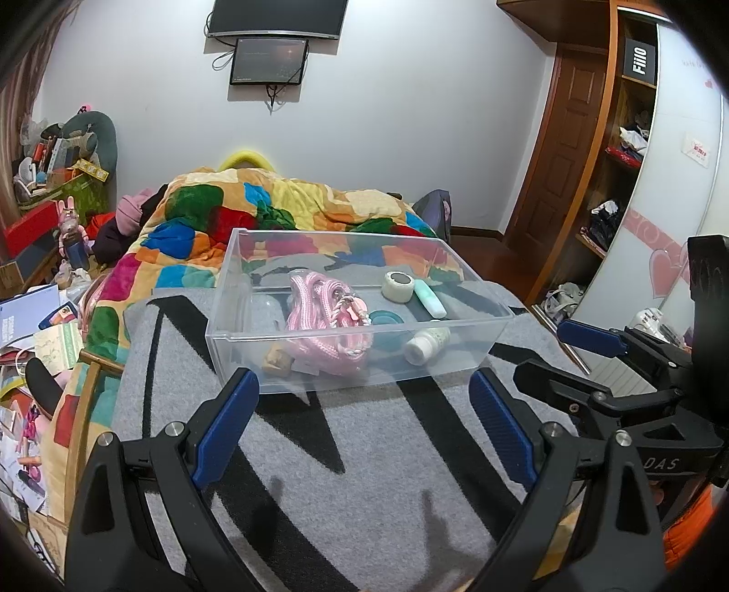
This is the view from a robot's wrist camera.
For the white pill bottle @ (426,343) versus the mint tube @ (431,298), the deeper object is the mint tube.
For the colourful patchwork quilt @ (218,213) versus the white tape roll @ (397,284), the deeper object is the colourful patchwork quilt.
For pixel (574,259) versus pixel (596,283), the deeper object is pixel (574,259).
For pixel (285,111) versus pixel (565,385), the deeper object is pixel (285,111).
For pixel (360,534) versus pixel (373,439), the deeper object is pixel (373,439).
